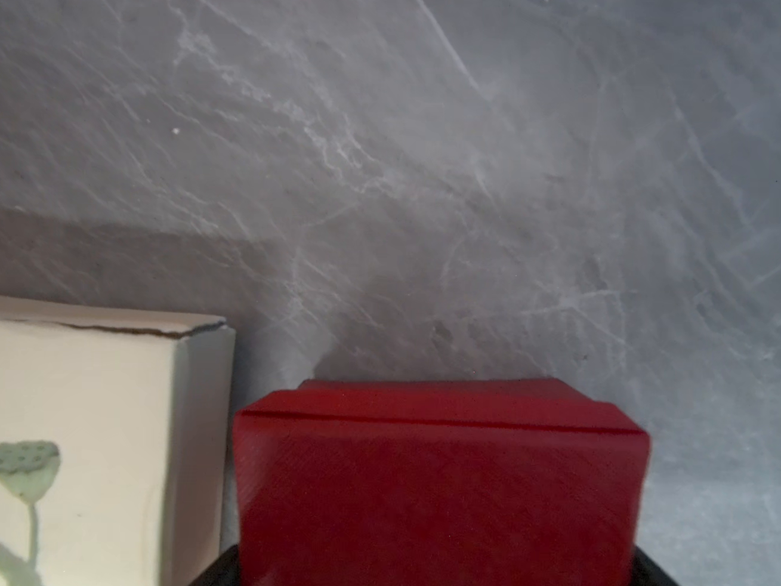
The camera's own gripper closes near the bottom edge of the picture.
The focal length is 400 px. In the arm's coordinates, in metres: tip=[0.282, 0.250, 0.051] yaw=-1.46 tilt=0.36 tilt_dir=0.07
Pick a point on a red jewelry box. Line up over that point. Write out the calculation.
Red jewelry box: at (438, 508)
Spot straight below the gripper: (434, 566)
Gap right in the image ≈ 0.001 m
Gap up in the image ≈ 0.019 m
Image right, in the arm's axes = (cos(yaw), sin(yaw)) = (cos(-1.46), sin(-1.46)) = (0.111, -0.994)
Image up, in the arm's axes = (-sin(yaw), cos(yaw)) = (0.994, 0.111)
Move = gap right × image right + gap up × image up = 0.001 × (0.111, -0.994) + 0.019 × (0.994, 0.111) = (0.019, 0.001) m
New position = tip + move = (0.282, 0.250) + (0.019, 0.001) = (0.301, 0.251) m
Length of the move = √(0.019² + 0.001²) = 0.019 m
Lined up before moving (within 0.02 m)? 0.019 < 0.02, so yes
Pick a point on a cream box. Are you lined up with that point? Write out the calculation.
Cream box: at (48, 414)
Spot straight below the gripper: (434, 566)
Gap right in the image ≈ -0.087 m
Gap up in the image ≈ 0.035 m
Image right, in the arm's axes = (cos(yaw), sin(yaw)) = (cos(-1.46), sin(-1.46)) = (0.111, -0.994)
Image up, in the arm's axes = (-sin(yaw), cos(yaw)) = (0.994, 0.111)
Move = gap right × image right + gap up × image up = -0.087 × (0.111, -0.994) + 0.035 × (0.994, 0.111) = (0.025, 0.090) m
New position = tip + move = (0.282, 0.250) + (0.025, 0.090) = (0.307, 0.340) m
Length of the move = √(0.025² + 0.090²) = 0.093 m
Lined up (within 0.02 m)? 0.093 ≥ 0.02, so no
